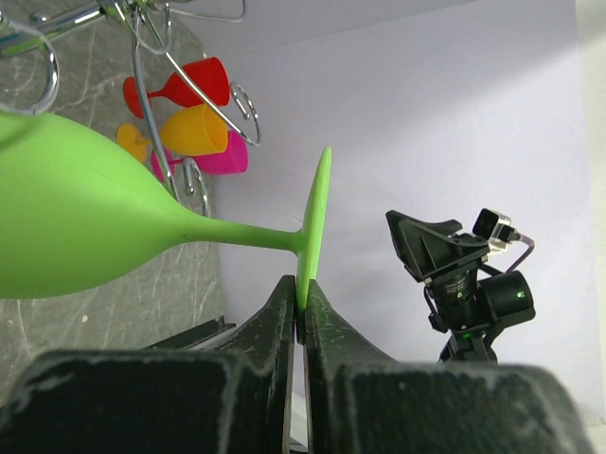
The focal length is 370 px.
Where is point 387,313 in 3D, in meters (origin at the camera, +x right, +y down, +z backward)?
(0.205, 0.202, -0.887)

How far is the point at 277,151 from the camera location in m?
0.95

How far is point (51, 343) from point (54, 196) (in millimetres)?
436

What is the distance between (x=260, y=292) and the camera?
947 mm

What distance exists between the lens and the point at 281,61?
0.95 meters

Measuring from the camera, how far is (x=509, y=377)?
36 mm

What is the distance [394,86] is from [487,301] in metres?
0.58

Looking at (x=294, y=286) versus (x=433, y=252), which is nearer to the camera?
(x=294, y=286)

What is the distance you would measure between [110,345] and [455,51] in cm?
92.6

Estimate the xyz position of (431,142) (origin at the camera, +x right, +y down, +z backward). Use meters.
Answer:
(0.303, -0.205, -0.866)

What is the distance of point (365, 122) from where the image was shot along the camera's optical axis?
900 millimetres

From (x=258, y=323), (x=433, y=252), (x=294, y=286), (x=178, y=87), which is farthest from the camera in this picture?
(x=178, y=87)

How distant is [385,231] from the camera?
34.98 inches

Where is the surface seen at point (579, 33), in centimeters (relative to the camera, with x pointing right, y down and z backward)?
(60.3, -42.7, -79.7)

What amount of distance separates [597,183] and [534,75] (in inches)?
11.01

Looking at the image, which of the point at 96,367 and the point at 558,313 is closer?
the point at 96,367

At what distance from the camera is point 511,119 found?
2.717 ft

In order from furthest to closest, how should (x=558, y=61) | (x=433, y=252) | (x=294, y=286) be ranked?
(x=558, y=61), (x=433, y=252), (x=294, y=286)

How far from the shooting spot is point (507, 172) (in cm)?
83.3

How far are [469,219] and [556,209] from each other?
186 millimetres

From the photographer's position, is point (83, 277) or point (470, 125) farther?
point (470, 125)

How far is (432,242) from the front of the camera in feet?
1.58

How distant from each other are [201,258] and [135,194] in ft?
2.38
